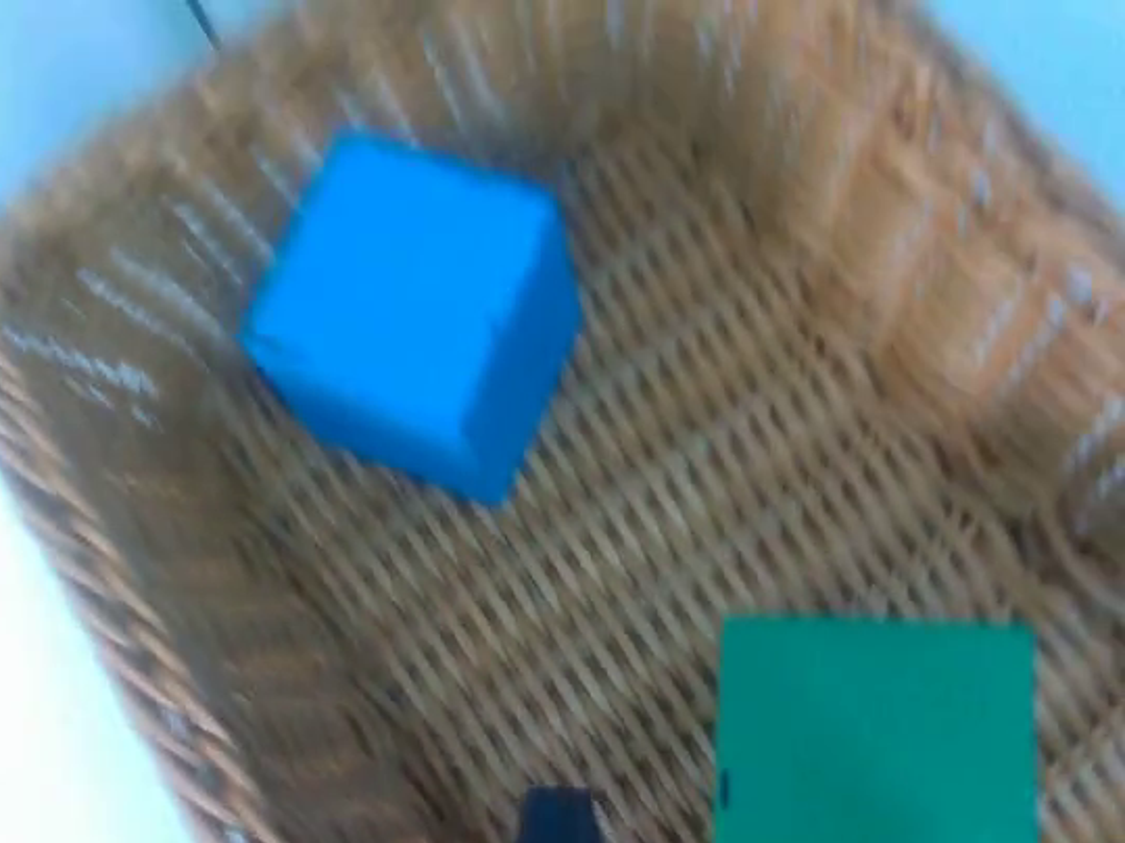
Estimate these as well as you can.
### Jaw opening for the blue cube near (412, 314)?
I'd put it at 0.069 metres.

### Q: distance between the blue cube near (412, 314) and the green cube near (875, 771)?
Estimated: 0.119 metres.

